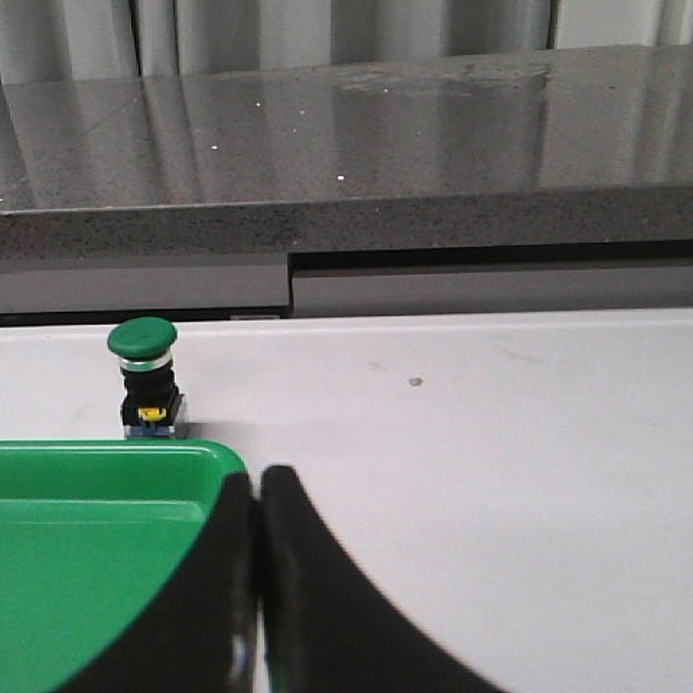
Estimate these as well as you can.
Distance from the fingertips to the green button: 27.6cm.
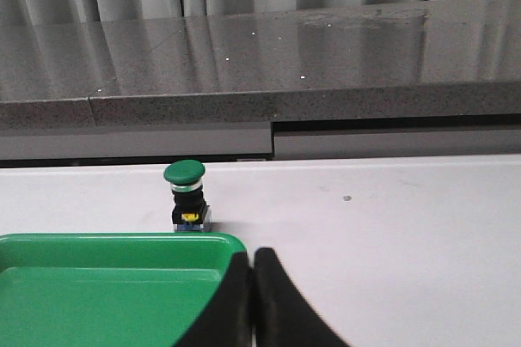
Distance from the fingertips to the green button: 27.5cm.
